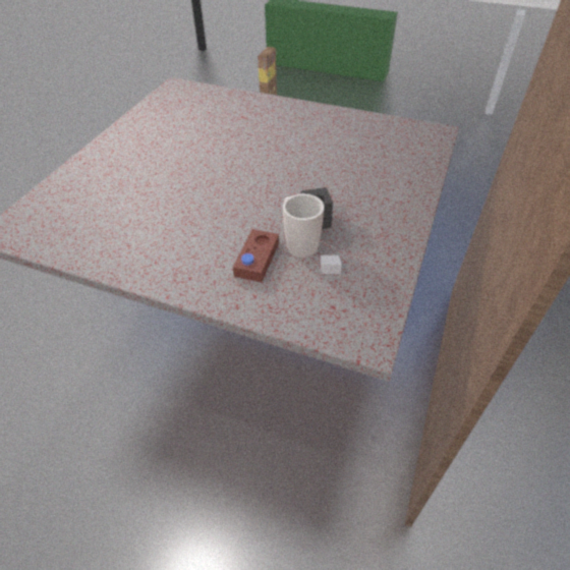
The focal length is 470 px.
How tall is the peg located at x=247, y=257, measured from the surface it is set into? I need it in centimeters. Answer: 1.0 cm
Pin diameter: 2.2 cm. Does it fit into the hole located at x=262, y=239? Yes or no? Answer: Yes
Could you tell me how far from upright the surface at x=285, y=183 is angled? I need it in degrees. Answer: 90°
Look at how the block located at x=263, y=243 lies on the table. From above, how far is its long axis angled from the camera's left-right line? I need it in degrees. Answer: 74°
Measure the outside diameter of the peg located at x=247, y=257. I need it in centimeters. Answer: 2.6 cm
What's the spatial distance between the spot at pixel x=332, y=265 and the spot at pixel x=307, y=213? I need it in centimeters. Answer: 14.3 cm
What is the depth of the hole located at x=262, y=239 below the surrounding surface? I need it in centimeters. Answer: 1.0 cm
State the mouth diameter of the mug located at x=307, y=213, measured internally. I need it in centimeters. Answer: 8.1 cm
